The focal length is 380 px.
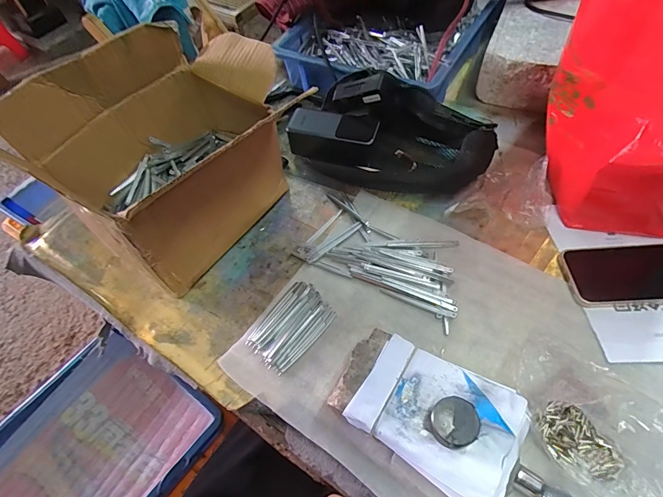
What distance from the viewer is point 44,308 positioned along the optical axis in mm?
1038

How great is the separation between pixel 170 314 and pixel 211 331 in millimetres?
59

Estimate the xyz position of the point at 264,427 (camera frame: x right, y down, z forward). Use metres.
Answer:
(-0.071, 0.188, 0.392)

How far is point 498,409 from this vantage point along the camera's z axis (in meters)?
0.33

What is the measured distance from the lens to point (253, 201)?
473 millimetres

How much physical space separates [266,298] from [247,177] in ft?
0.48

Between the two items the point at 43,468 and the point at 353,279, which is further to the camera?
the point at 43,468

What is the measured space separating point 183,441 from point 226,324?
0.31 metres

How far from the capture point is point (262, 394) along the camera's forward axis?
0.38m

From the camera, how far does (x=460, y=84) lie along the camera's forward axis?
2.117 ft

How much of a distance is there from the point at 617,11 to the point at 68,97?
51.1 centimetres

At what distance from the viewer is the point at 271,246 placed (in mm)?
503

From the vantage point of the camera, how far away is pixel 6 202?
806mm

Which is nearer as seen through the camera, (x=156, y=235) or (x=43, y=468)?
(x=156, y=235)

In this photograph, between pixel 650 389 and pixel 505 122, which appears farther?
pixel 505 122

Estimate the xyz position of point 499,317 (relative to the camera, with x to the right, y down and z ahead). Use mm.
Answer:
(187, 77, 420)

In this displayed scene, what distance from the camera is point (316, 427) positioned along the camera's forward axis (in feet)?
1.20

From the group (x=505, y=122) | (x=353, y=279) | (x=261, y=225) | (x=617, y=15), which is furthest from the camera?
(x=505, y=122)

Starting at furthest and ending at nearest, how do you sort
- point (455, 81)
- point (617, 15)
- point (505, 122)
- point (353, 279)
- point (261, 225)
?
1. point (455, 81)
2. point (505, 122)
3. point (261, 225)
4. point (353, 279)
5. point (617, 15)

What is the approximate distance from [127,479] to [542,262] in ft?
2.23

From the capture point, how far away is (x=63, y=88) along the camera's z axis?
0.38 meters

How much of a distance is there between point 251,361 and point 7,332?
0.98 meters

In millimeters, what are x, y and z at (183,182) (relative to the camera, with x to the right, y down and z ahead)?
(-144, -64, 369)
